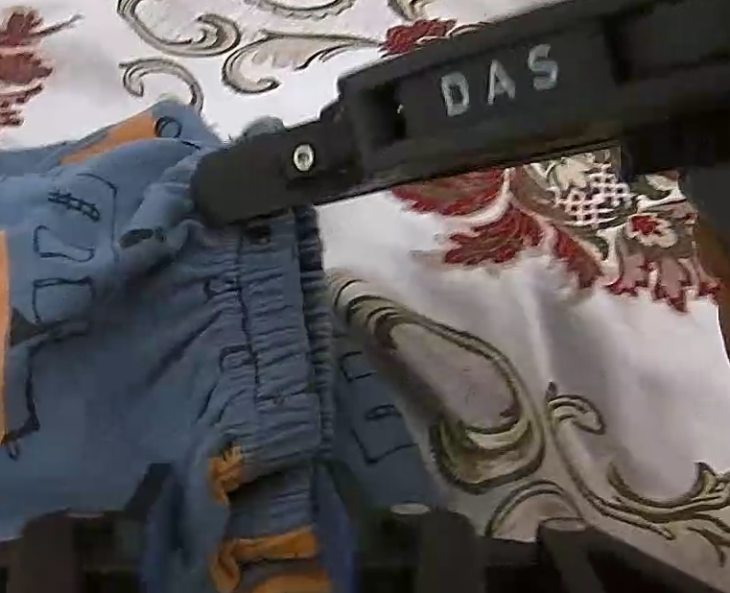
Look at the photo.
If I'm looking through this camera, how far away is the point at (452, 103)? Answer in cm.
Approximately 11 centimetres.
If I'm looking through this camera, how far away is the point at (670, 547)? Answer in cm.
Approximately 19 centimetres.
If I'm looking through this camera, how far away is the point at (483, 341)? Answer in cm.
Approximately 21 centimetres.
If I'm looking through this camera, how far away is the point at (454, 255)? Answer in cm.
Approximately 24 centimetres.
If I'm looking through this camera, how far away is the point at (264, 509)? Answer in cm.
Approximately 14 centimetres.
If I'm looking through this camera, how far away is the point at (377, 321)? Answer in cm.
Approximately 21 centimetres.
